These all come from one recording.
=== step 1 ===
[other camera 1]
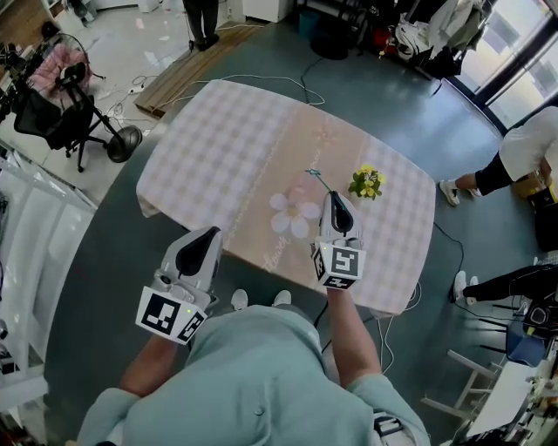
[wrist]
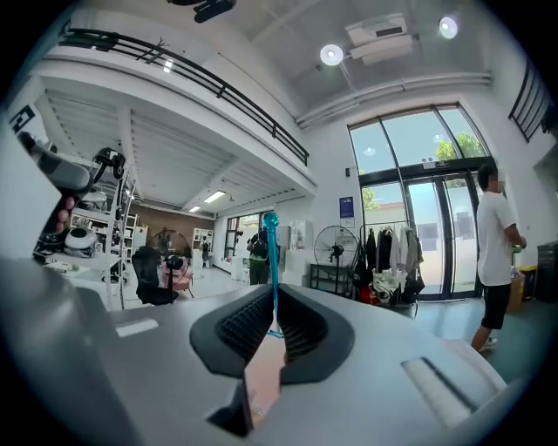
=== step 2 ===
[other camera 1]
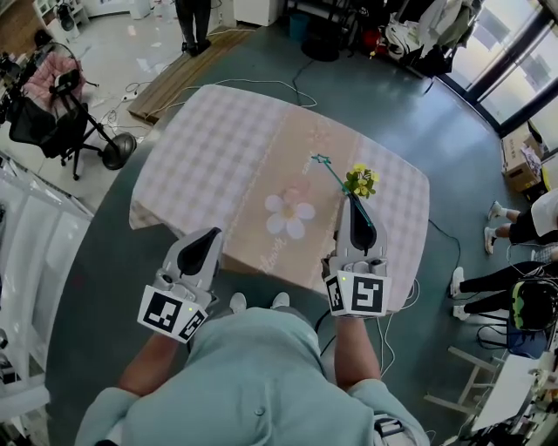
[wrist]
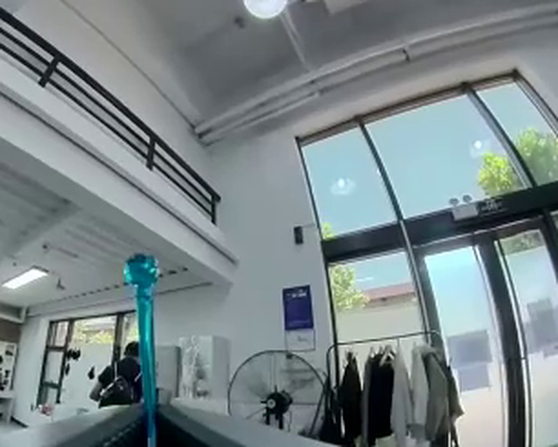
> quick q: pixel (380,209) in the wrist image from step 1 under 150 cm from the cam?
Nope.
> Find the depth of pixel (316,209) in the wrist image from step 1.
308 cm.
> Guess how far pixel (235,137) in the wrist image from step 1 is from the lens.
153 cm.
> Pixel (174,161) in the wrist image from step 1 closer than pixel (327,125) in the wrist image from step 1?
Yep.
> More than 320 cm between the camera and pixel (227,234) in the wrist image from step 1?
Yep.
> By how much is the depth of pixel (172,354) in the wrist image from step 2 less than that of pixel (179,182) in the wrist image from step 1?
51 cm.
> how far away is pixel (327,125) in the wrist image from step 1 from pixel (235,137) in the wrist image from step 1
313 cm.
